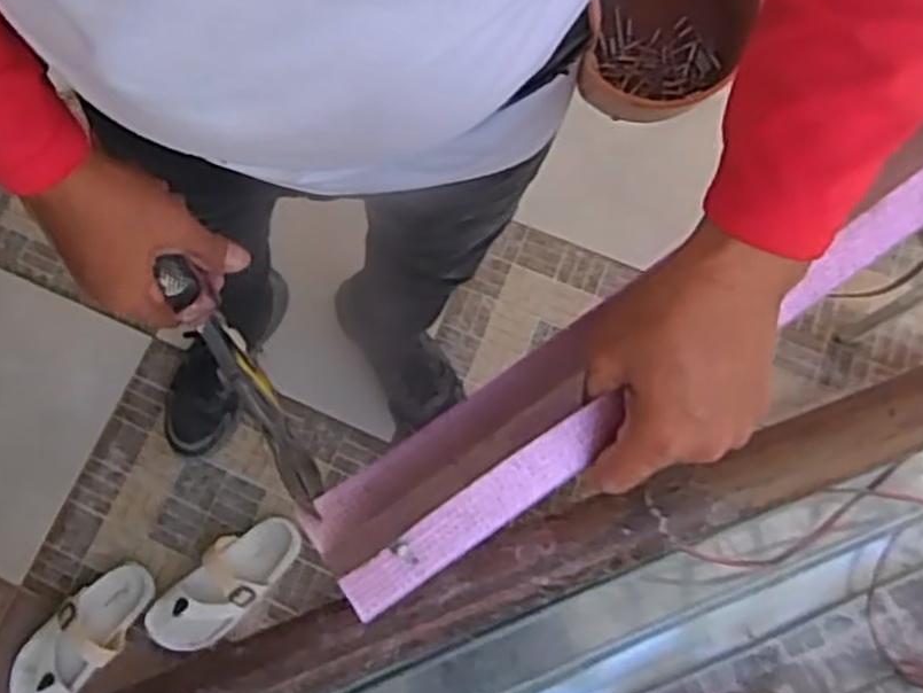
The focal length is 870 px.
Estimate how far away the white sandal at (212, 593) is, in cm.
119.0
